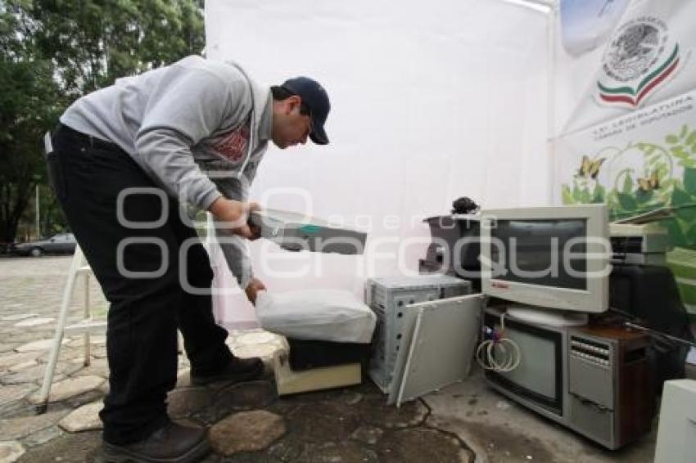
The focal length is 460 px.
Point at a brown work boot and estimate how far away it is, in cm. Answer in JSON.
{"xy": [232, 372], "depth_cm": 170.5}
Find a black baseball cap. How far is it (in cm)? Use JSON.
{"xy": [313, 104], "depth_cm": 134.1}
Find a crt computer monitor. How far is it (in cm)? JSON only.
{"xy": [548, 257], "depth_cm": 140.7}
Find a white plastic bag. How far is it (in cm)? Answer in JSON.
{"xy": [316, 315], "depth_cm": 152.2}
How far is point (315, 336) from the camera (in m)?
1.53
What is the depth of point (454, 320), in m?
1.55
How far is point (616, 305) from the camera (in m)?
1.55
